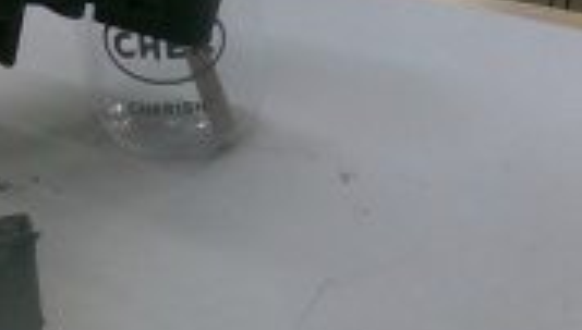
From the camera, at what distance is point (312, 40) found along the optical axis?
39.7 centimetres

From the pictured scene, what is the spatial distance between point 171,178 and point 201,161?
1.5 centimetres

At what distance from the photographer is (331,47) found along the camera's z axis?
388mm

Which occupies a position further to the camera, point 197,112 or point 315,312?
point 197,112

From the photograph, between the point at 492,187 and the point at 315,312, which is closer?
the point at 315,312

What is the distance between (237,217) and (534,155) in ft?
0.410

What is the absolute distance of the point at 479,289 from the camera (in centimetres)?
21.2

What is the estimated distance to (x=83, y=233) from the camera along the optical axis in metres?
0.235

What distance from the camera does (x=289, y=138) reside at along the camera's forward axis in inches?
11.62

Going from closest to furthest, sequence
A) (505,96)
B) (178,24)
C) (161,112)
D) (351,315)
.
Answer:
(351,315)
(178,24)
(161,112)
(505,96)

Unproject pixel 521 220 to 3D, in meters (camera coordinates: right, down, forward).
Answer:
(0.080, 0.019, 0.245)

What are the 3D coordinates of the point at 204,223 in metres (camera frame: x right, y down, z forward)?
(-0.029, 0.020, 0.241)

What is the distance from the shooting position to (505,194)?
0.259m

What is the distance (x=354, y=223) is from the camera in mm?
242

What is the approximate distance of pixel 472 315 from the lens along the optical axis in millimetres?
202

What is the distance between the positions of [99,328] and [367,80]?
19.9 centimetres

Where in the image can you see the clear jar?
(168, 53)
